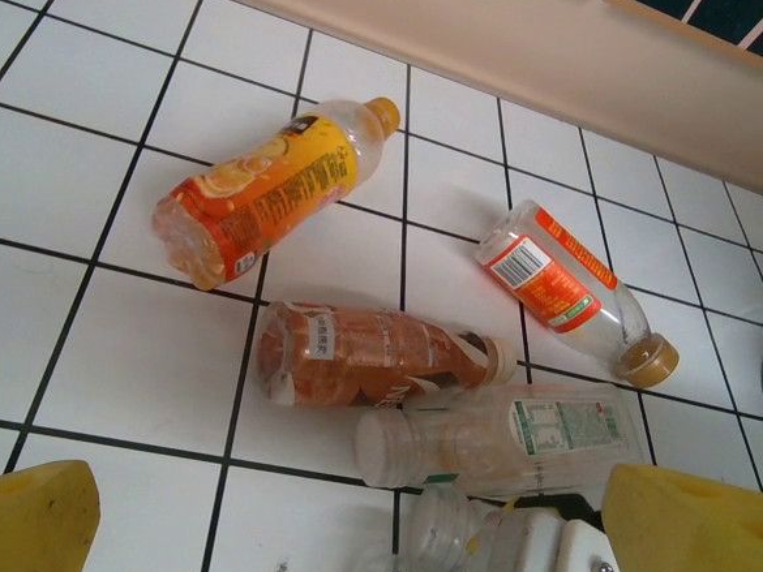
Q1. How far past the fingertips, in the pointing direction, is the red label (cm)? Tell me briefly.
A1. Roughly 25.1 centimeters.

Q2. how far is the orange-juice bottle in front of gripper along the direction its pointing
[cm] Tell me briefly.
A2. 22.5 centimeters in the pointing direction.

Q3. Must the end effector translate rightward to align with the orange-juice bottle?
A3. No.

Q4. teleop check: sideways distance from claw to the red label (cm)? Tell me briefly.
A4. 15.1 centimeters right, roughly.

